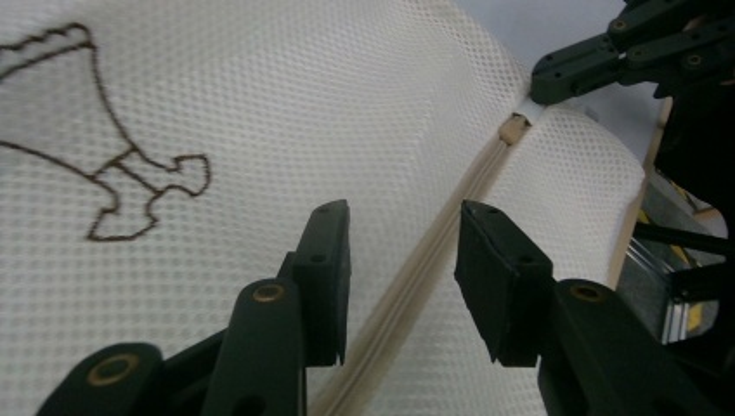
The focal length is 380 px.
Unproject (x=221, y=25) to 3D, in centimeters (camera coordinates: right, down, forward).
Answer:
(-6.3, -7.8, 16.0)

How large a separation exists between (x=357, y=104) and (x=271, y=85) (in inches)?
1.56

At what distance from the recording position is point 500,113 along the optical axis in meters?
0.204

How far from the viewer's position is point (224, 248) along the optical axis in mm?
118

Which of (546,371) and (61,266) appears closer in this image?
(546,371)

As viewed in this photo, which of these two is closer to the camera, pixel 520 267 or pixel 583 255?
pixel 520 267

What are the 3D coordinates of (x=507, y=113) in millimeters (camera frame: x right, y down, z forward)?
(76, -52, 206)

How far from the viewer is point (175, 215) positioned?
0.114 m

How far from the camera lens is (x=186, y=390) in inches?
2.38

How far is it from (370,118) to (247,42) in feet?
0.207

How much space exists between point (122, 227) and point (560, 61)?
0.694ft

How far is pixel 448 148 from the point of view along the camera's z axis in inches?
7.13

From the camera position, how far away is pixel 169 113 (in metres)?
0.143

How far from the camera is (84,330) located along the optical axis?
0.091m

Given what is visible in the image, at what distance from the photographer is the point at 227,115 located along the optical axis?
0.501 feet

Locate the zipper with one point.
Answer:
(451,226)

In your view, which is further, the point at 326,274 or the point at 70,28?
the point at 70,28

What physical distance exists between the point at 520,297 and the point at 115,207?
0.350ft
